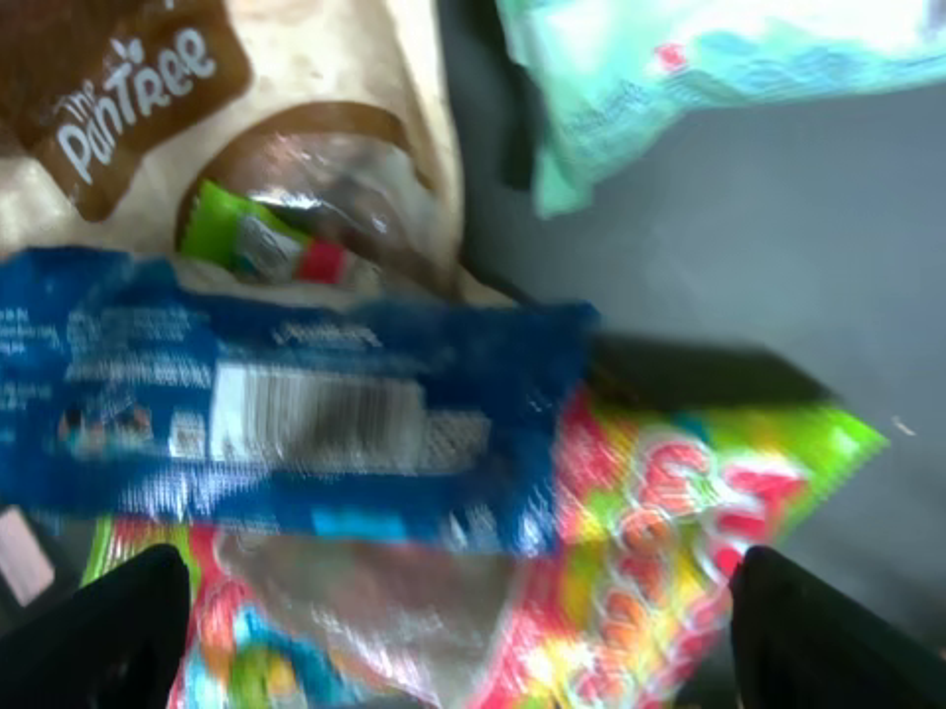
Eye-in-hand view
Question: Move the end effector until it points at the blue packet at pixel (140, 394) — how far in each direction, sideways and vertical?
(a) 6.0 cm left; 1.1 cm up
(b) 6.0 cm right; 1.1 cm up
Answer: a

Question: Please report the distance between the lens and the blue packet at pixel (140, 394).
(a) 12.5 cm
(b) 8.0 cm
(c) 19.4 cm
Answer: a

Question: How much more must the gripper move forward for its fingers to be level with the pale green packet at pixel (631, 60)?
(a) 7.8 cm
(b) 13.0 cm
Answer: a

Question: wrist cam: the pale green packet at pixel (631, 60) above or below the jaws' center line, how far
(a) 6.9 cm down
(b) 6.9 cm up
Answer: b

Question: quick check: the pale green packet at pixel (631, 60) left or right of the tool tip
(a) right
(b) left
Answer: a

